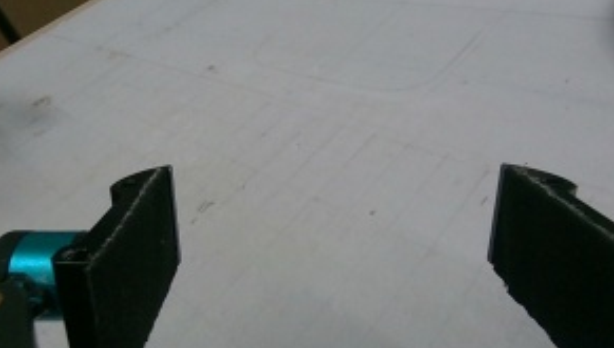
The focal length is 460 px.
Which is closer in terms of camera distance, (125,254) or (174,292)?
(125,254)

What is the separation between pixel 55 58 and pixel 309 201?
1.195 feet

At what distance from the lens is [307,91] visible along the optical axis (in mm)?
276

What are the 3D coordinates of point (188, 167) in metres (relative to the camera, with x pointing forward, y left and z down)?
(0.252, 0.066, -0.003)

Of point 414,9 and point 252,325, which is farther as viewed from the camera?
point 414,9

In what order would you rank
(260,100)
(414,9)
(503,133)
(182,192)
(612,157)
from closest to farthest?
(612,157) → (503,133) → (182,192) → (260,100) → (414,9)

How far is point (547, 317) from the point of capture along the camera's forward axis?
0.08 metres

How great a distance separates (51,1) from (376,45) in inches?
74.23

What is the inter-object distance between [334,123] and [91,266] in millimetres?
191

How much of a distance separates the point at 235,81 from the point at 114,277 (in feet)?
0.82

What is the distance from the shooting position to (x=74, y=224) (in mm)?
240

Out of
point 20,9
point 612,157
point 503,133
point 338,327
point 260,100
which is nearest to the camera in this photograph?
point 338,327

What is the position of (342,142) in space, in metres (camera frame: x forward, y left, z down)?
(0.233, -0.018, -0.016)

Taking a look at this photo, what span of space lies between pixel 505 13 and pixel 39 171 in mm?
310

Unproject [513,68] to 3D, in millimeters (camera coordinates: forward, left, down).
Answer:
(241, -107, -55)

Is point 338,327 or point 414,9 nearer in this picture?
point 338,327

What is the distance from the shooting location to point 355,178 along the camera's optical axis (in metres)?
0.21

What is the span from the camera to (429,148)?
0.21m

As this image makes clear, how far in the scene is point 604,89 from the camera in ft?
0.70

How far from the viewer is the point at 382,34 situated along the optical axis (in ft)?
1.00

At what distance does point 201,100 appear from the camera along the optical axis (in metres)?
0.30

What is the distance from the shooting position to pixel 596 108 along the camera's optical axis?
0.20 meters

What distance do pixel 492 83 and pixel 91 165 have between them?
235 millimetres
